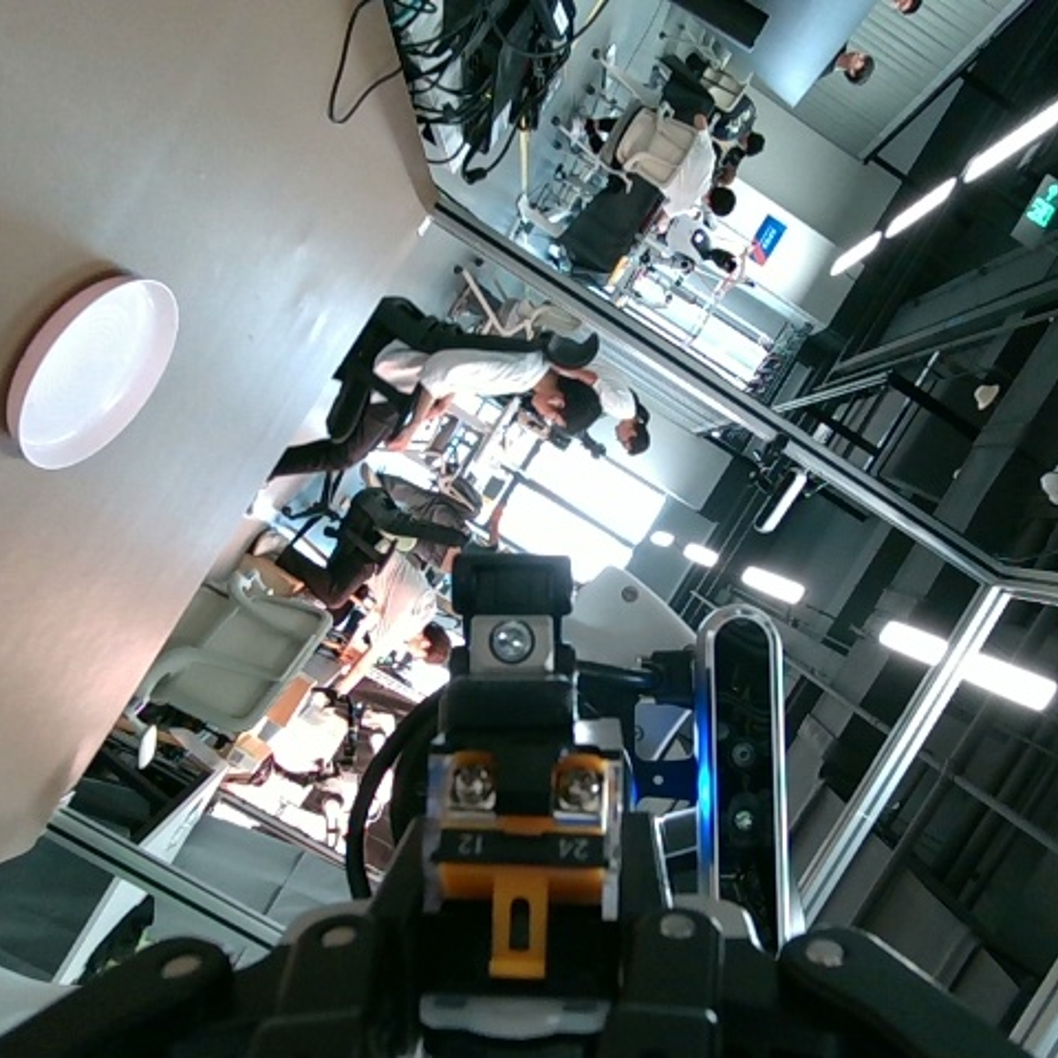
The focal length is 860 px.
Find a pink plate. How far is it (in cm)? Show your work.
Location: (89, 371)
Opposite edges: (16, 444), (169, 291)
Size in pixels = √((169 - 16)² + (444 - 291)²) = 216 px
Real size ≈ 18.3 cm
Distance = focal length × real size / size in pixels = 860 × 18.3 / 216 = 72.9 cm
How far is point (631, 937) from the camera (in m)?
0.116
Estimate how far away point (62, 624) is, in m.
0.983
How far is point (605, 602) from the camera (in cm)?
36.7
